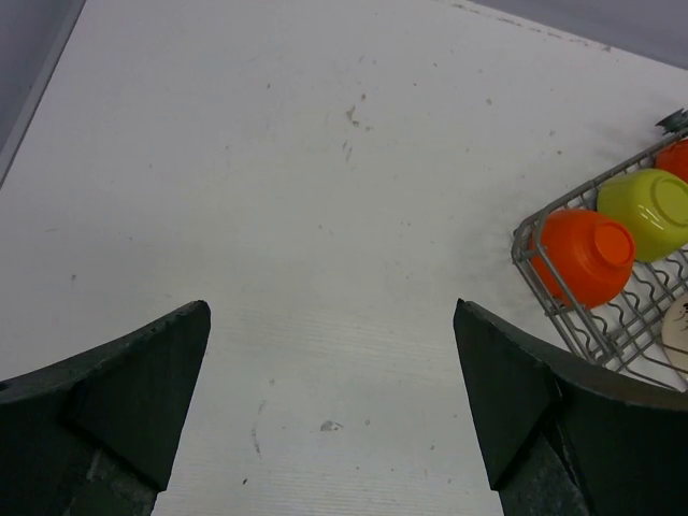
Taken left-right from the claw, the rack @ (524, 240) is located 203 millimetres right.
Seen from the camera, the rack @ (524, 240) lies at a depth of 465 millimetres.
